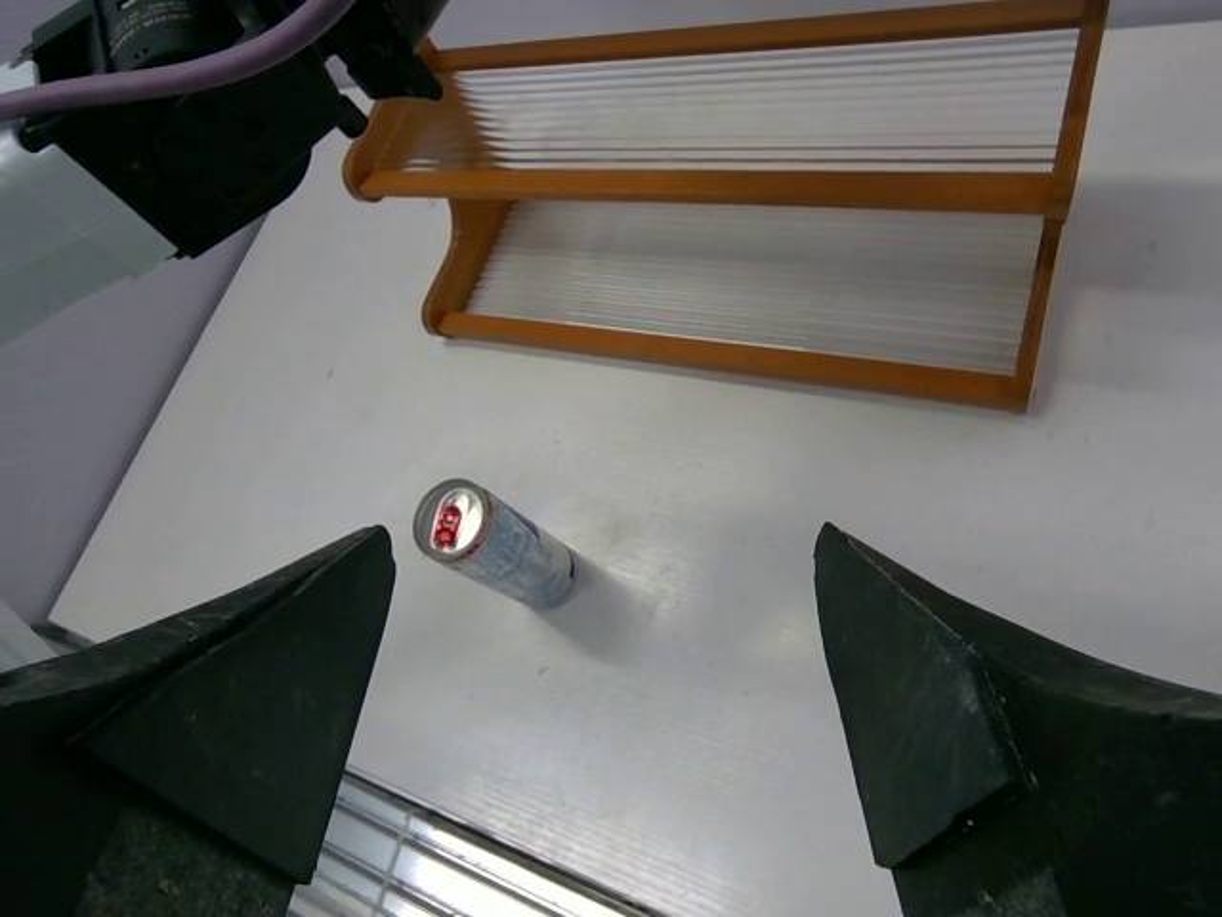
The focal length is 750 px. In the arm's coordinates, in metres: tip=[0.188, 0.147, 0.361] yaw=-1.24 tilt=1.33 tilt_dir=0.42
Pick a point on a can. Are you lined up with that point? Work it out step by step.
Can: at (468, 530)
Where the gripper would land if lowered straight down: (841, 721)
Gap right in the image ~ -0.184 m
Gap up in the image ~ 0.101 m
Image right, in the arm's axes = (cos(yaw), sin(yaw)) = (cos(-1.24), sin(-1.24)) = (0.325, -0.946)
Image up, in the arm's axes = (-sin(yaw), cos(yaw)) = (0.946, 0.325)
Move = gap right * image right + gap up * image up = -0.184 * (0.325, -0.946) + 0.101 * (0.946, 0.325) = (0.036, 0.207) m
Target = tip + move = (0.188, 0.147) + (0.036, 0.207) = (0.224, 0.354) m
Length of the move = sqrt(0.036**2 + 0.207**2) = 0.210 m
Lined up (within 0.02 m)? 0.210 >= 0.02, so no
